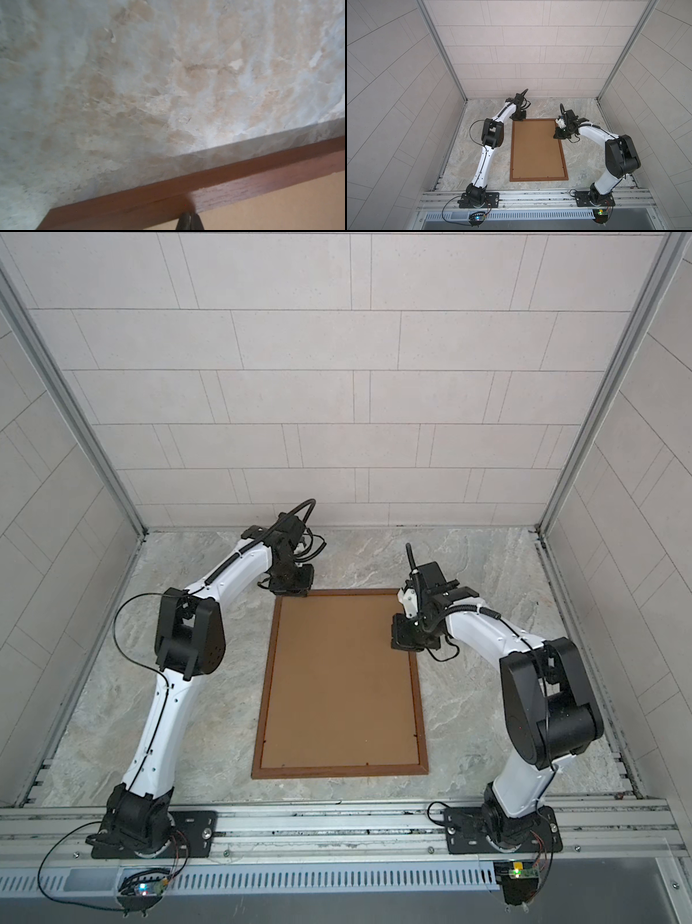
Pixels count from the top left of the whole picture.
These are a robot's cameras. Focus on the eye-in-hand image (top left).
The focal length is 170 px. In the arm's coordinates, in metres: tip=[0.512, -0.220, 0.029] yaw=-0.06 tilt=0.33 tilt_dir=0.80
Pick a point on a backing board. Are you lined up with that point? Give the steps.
Backing board: at (320, 220)
Where the gripper would land: (181, 204)
Offset right in the picture ≈ 0.115 m
Offset up in the picture ≈ -0.033 m
Picture right, in the arm's axes = (cos(yaw), sin(yaw)) = (cos(-0.06), sin(-0.06)) = (0.998, -0.060)
Picture up, in the arm's axes = (-sin(yaw), cos(yaw)) = (0.060, 0.998)
Move = offset right × picture right + offset up × picture up = 0.115 × (0.998, -0.060) + (-0.033) × (0.060, 0.998) = (0.113, -0.040) m
Target = tip + move = (0.512, -0.220) + (0.113, -0.040) = (0.625, -0.260) m
Distance to move = √(0.113² + (-0.040)²) = 0.120 m
Lined up (within 0.02 m)? 0.120 ≥ 0.02, so no
